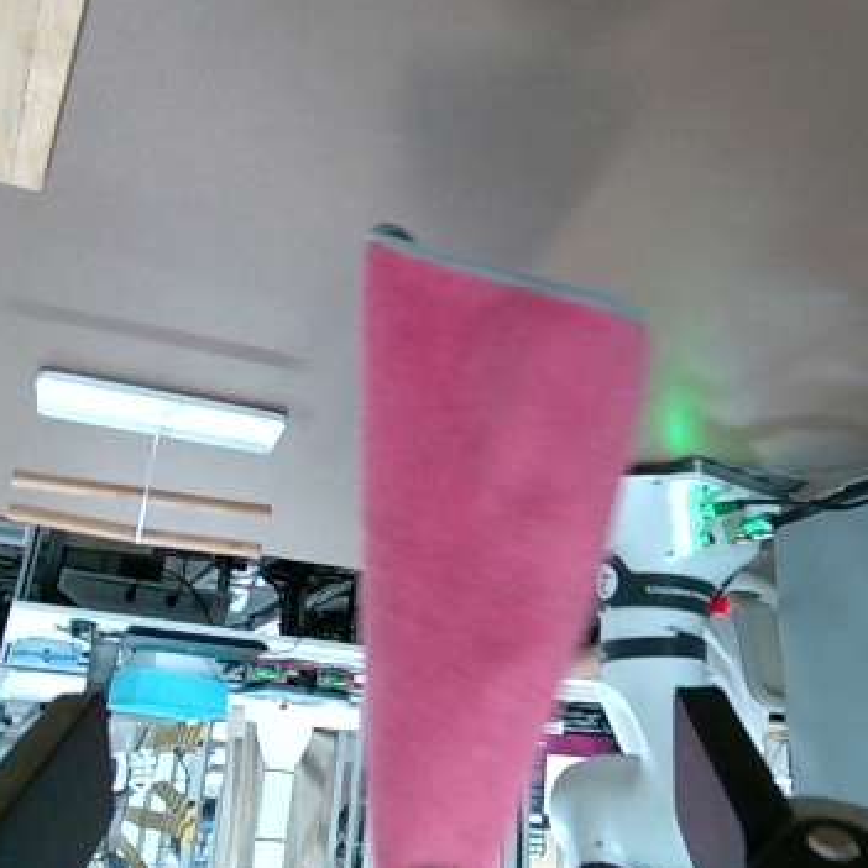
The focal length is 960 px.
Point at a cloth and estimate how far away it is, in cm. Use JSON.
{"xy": [488, 545], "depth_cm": 32.5}
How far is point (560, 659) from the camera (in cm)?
32.5
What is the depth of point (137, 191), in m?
0.612
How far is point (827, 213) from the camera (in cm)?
59.2
